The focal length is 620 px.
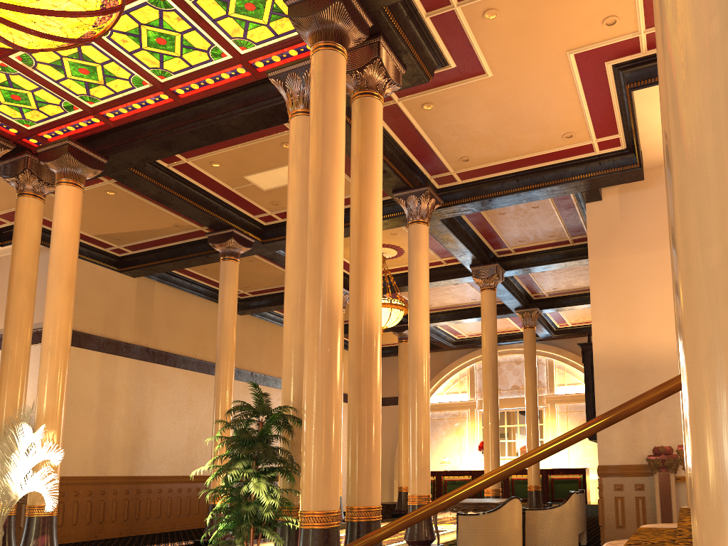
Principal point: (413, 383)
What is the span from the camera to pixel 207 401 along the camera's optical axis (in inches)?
645

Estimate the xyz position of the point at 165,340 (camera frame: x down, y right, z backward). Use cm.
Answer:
(-104, -609, -1517)

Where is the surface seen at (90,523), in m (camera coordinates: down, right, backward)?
(2.94, -6.70, -12.93)

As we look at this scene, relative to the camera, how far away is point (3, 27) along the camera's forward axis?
614 cm

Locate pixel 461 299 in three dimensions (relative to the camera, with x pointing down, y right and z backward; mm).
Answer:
(-2389, 1371, -17693)

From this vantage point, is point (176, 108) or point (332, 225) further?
point (176, 108)

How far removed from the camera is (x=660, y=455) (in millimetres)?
9408

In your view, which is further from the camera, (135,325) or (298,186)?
(135,325)

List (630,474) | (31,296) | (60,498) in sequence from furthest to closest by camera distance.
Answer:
(60,498) > (630,474) > (31,296)

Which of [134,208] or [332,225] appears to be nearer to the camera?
[332,225]

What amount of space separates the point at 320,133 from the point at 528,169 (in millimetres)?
5249

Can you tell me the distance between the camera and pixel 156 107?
27.3 ft

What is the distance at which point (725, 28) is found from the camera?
709 millimetres

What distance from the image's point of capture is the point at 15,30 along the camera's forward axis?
6.21m

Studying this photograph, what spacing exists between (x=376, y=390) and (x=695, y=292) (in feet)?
18.5

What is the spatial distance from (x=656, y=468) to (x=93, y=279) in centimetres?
1193

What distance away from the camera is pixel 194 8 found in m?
6.59

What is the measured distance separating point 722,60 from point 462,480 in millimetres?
19244

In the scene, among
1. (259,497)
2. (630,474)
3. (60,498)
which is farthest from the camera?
(60,498)

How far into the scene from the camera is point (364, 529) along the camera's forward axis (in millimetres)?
6062

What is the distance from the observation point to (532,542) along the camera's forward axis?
31.2ft

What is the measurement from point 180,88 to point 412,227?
3.96 metres

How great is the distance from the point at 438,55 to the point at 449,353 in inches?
651
